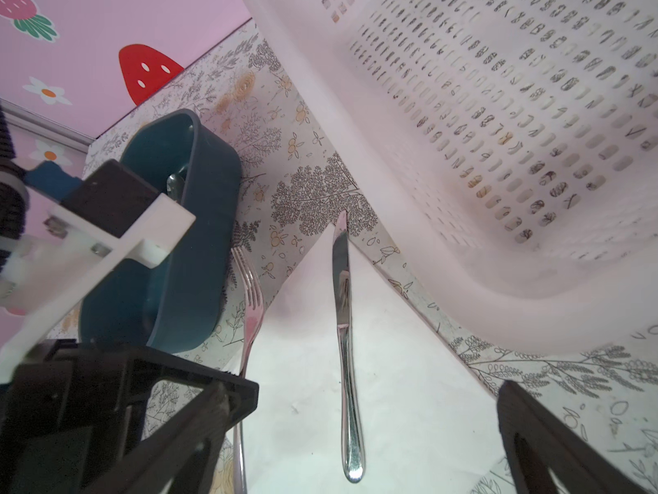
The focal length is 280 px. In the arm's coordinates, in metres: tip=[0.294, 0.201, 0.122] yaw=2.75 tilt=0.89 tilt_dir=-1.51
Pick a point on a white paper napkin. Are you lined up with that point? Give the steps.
White paper napkin: at (426, 408)
Spot straight below the gripper: (437, 367)
Offset right in the picture ≈ -0.009 m
Offset up in the picture ≈ -0.024 m
Picture right, in the arm's axes = (cos(yaw), sin(yaw)) = (cos(2.75), sin(2.75)) = (-0.924, 0.382)
Picture up, in the arm's axes = (-sin(yaw), cos(yaw)) = (-0.382, -0.924)
Move = offset right × picture right + offset up × picture up = -0.009 × (-0.924, 0.382) + (-0.024) × (-0.382, -0.924) = (0.017, 0.019) m
Goal = tip + move = (0.294, 0.201) + (0.017, 0.019) = (0.311, 0.220) m
Distance to move = √(0.017² + 0.019²) = 0.025 m
Lined up (within 0.02 m)? 0.025 ≥ 0.02, so no
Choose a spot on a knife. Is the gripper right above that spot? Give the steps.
Knife: at (341, 271)
Spot straight below the gripper: (437, 367)
Offset right in the picture ≈ -0.074 m
Offset up in the picture ≈ 0.068 m
Picture right, in the arm's axes = (cos(yaw), sin(yaw)) = (cos(2.75), sin(2.75)) = (-0.924, 0.382)
Picture up, in the arm's axes = (-sin(yaw), cos(yaw)) = (-0.382, -0.924)
Move = offset right × picture right + offset up × picture up = -0.074 × (-0.924, 0.382) + 0.068 × (-0.382, -0.924) = (0.042, -0.091) m
Goal = tip + move = (0.294, 0.201) + (0.042, -0.091) = (0.336, 0.110) m
Distance to move = √(0.042² + (-0.091)²) = 0.100 m
Lined up (within 0.02 m)? 0.100 ≥ 0.02, so no
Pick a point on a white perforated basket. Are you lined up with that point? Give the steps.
White perforated basket: at (546, 134)
Spot straight below the gripper: (437, 367)
Offset right in the picture ≈ 0.087 m
Offset up in the picture ≈ 0.138 m
Picture right, in the arm's axes = (cos(yaw), sin(yaw)) = (cos(2.75), sin(2.75)) = (-0.924, 0.382)
Picture up, in the arm's axes = (-sin(yaw), cos(yaw)) = (-0.382, -0.924)
Move = offset right × picture right + offset up × picture up = 0.087 × (-0.924, 0.382) + 0.138 × (-0.382, -0.924) = (-0.133, -0.094) m
Goal = tip + move = (0.294, 0.201) + (-0.133, -0.094) = (0.161, 0.107) m
Distance to move = √((-0.133)² + (-0.094)²) = 0.163 m
Lined up (within 0.02 m)? 0.163 ≥ 0.02, so no
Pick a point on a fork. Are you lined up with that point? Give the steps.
Fork: at (253, 295)
Spot straight below the gripper: (437, 367)
Offset right in the picture ≈ -0.179 m
Offset up in the picture ≈ 0.056 m
Picture right, in the arm's axes = (cos(yaw), sin(yaw)) = (cos(2.75), sin(2.75)) = (-0.924, 0.382)
Picture up, in the arm's axes = (-sin(yaw), cos(yaw)) = (-0.382, -0.924)
Move = offset right × picture right + offset up × picture up = -0.179 × (-0.924, 0.382) + 0.056 × (-0.382, -0.924) = (0.144, -0.120) m
Goal = tip + move = (0.294, 0.201) + (0.144, -0.120) = (0.438, 0.081) m
Distance to move = √(0.144² + (-0.120)²) = 0.187 m
Lined up (within 0.02 m)? 0.187 ≥ 0.02, so no
